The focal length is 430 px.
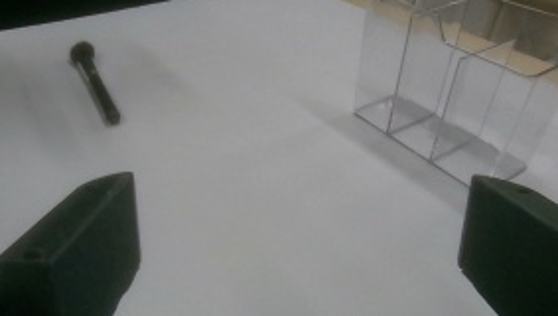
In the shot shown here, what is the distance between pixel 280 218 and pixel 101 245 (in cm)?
19.1

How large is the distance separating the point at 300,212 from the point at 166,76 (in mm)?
218

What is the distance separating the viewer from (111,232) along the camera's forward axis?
0.270ft

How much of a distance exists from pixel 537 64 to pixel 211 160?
22.6 centimetres

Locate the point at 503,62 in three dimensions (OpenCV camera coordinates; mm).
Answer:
(152, -65, 296)

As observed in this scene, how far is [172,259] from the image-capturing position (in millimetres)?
236

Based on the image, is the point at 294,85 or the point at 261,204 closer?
the point at 261,204

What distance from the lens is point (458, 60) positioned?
0.265m

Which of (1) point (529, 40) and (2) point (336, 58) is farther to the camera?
(2) point (336, 58)

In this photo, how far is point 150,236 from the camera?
0.819ft

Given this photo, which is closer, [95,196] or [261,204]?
[95,196]

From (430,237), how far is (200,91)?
9.29 inches

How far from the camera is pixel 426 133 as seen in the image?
0.307m

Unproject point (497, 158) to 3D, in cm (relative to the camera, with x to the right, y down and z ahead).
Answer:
(13.5, 0.1, 26.9)

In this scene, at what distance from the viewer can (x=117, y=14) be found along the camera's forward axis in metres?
0.537

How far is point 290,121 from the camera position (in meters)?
0.354

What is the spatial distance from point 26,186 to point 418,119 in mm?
274

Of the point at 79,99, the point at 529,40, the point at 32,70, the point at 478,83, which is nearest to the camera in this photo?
the point at 478,83

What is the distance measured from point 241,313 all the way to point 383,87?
19.9 cm

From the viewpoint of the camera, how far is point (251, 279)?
227 millimetres

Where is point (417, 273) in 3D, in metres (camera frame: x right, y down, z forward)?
(0.075, 0.063, 0.234)

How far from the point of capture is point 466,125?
27.7 cm

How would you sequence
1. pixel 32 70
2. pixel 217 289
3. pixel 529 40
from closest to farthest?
pixel 217 289 < pixel 529 40 < pixel 32 70
